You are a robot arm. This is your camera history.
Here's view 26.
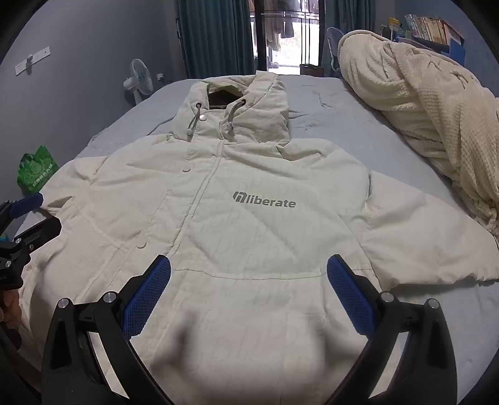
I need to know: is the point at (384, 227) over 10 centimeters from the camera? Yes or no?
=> Yes.
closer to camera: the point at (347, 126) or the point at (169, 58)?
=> The point at (347, 126) is the nearer one.
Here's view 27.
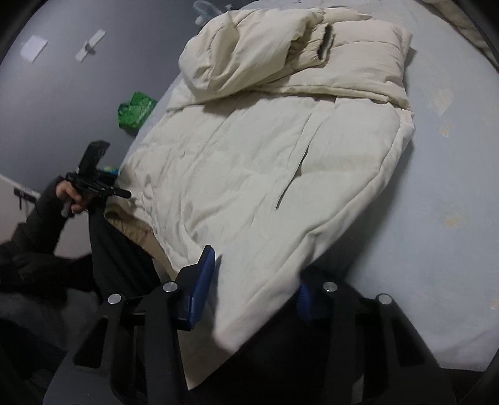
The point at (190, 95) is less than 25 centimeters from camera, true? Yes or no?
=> No.
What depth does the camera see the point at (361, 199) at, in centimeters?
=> Somewhere near 10.2 centimeters.
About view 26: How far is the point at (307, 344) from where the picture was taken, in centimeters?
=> It's 13.0 centimeters away.
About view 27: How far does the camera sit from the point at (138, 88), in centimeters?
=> It's about 127.7 centimeters away.
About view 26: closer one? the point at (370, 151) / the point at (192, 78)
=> It's the point at (370, 151).
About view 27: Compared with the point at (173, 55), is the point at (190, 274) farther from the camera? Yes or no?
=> No.
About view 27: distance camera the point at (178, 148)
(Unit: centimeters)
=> Roughly 33.7 centimeters from the viewpoint.
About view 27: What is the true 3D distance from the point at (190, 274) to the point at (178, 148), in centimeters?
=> Around 30.0 centimeters, point to point.
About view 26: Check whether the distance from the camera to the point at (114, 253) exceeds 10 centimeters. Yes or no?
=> Yes.
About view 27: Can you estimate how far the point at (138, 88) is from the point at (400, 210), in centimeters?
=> I get 192.1 centimeters.
